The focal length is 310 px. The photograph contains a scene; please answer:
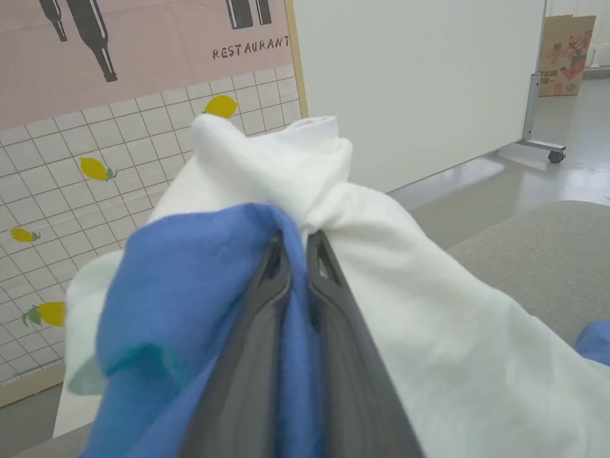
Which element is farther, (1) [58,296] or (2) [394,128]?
(2) [394,128]

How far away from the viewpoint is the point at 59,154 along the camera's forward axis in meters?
0.541

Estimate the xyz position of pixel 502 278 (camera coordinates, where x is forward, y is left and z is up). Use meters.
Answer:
(0.393, -0.243, -0.061)

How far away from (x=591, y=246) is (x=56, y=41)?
869mm

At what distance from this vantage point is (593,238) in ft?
1.443

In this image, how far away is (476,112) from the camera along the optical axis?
121.8cm

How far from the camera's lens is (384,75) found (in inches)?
37.76

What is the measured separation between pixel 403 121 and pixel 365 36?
31.2 centimetres

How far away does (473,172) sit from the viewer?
1406mm

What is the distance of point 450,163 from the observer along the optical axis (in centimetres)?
127.8

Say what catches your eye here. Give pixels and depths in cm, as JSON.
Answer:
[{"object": "cardboard box", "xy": [564, 54], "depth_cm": 208.5}]

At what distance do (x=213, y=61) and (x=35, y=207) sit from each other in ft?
1.475

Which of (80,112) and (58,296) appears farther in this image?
(58,296)

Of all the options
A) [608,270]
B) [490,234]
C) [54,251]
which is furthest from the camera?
[54,251]

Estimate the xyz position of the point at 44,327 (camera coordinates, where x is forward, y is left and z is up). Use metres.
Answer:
(0.666, 0.596, -0.227)

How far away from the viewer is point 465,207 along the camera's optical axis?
120.5 cm

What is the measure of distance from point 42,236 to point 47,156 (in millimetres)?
168

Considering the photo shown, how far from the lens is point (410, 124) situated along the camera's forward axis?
1094 mm
